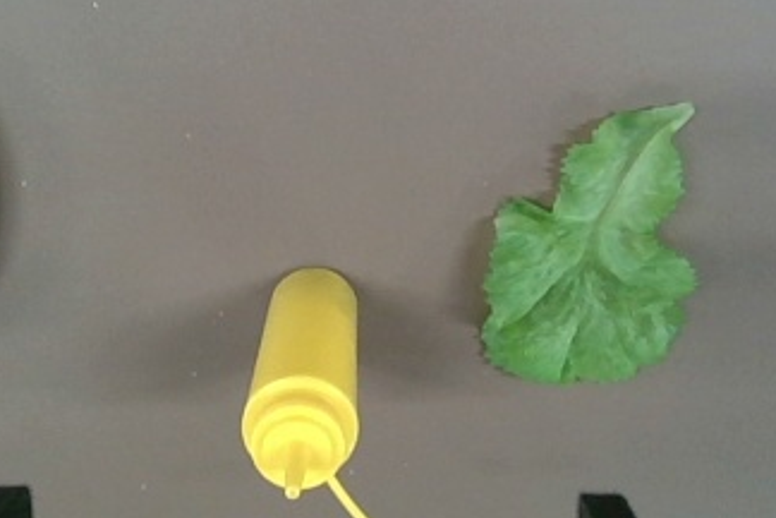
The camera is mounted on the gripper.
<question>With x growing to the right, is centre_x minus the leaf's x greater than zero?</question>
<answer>No.</answer>
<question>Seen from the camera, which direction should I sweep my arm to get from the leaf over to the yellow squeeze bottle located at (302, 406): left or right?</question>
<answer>Left.</answer>
